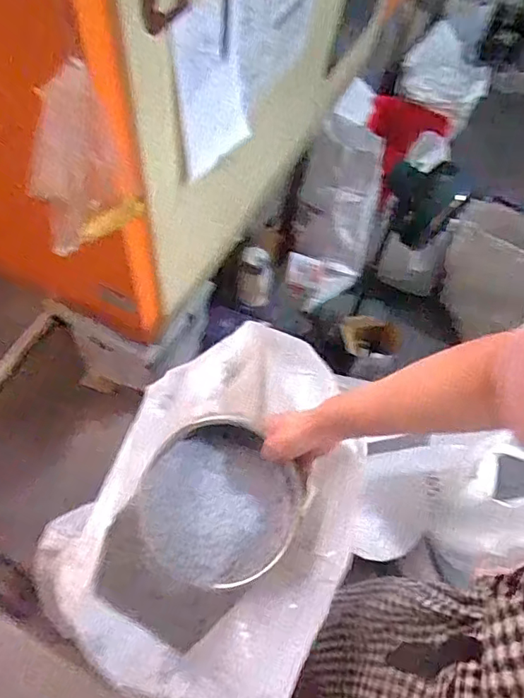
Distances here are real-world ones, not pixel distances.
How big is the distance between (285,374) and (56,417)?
5.770 feet

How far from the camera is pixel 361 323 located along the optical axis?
2.220 meters

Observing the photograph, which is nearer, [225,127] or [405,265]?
[225,127]

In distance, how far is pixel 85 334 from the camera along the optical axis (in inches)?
78.75

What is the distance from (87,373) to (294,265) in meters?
0.945

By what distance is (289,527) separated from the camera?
2.010 feet

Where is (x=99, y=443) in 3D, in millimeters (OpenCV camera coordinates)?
(-697, 405, 2265)

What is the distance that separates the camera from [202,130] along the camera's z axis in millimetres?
985

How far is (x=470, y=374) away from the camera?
46.4 centimetres

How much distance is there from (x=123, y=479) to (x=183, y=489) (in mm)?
74

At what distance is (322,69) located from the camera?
1657 mm

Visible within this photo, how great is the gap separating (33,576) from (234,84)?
123.5 cm

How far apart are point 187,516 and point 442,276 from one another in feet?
6.573

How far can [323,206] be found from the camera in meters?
2.194

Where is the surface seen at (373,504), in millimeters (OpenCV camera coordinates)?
(210, 292, 987)

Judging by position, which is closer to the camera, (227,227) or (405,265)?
(227,227)

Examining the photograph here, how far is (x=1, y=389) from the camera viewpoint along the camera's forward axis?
6.730 feet

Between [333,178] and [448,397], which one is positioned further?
[333,178]

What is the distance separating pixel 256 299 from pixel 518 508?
4.608ft

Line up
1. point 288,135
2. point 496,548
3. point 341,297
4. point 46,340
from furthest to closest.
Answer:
point 341,297 → point 46,340 → point 288,135 → point 496,548

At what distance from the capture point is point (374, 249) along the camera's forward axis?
2326 mm

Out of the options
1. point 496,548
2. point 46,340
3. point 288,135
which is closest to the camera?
point 496,548
